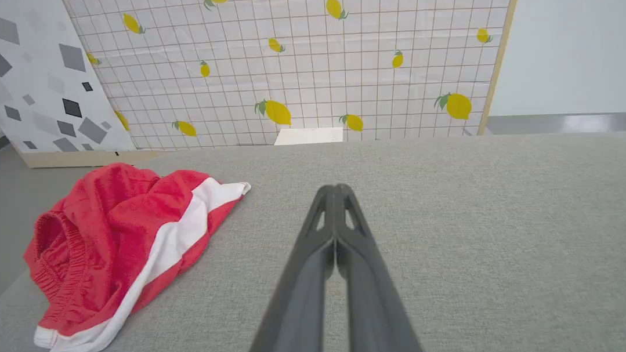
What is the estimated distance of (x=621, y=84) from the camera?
95.7 centimetres

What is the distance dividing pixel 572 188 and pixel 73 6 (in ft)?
4.006

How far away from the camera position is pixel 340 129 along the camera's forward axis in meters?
0.969

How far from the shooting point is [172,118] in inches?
39.86

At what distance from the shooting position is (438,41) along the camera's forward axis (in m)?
0.784

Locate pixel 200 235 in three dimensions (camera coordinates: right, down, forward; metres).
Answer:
(-0.114, 0.060, 0.290)

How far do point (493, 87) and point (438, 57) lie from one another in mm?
200

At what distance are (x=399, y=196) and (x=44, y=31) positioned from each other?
1161 millimetres

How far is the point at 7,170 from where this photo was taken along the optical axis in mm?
1272

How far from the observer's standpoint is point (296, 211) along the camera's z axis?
328 millimetres

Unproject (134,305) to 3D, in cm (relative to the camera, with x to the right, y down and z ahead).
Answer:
(-15.6, 11.3, 25.1)

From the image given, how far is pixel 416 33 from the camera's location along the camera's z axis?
2.559 ft

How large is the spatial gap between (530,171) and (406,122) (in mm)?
619

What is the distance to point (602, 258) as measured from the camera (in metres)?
0.235

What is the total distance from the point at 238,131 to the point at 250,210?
29.20 inches

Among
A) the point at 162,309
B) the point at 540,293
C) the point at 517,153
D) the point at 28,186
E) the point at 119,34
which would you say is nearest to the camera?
the point at 540,293

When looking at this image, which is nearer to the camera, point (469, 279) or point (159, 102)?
point (469, 279)

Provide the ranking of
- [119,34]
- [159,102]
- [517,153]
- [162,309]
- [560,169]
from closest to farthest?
[162,309] → [560,169] → [517,153] → [119,34] → [159,102]

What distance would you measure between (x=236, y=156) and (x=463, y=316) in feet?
1.212

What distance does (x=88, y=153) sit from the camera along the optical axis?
1.142m

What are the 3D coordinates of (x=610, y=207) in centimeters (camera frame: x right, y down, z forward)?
(31.5, 3.4, 28.0)

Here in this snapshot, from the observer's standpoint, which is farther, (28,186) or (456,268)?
(28,186)

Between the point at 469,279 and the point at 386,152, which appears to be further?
the point at 386,152
